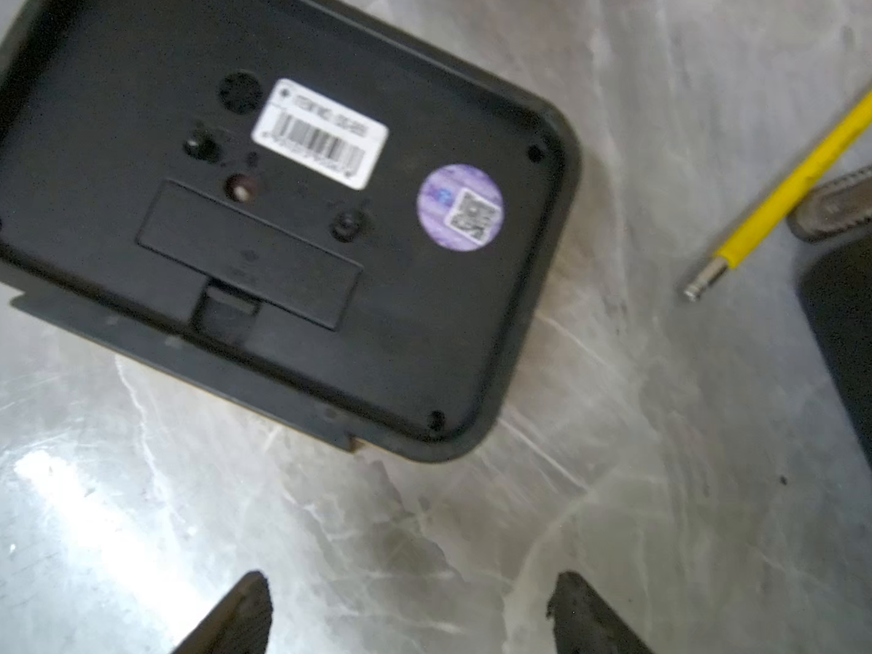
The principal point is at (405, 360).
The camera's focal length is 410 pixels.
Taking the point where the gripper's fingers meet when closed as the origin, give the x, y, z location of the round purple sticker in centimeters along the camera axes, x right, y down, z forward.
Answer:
(1.3, -9.1, 1.9)
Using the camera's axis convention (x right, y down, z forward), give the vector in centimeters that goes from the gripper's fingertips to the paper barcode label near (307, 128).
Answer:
(-2.8, -10.9, 1.7)
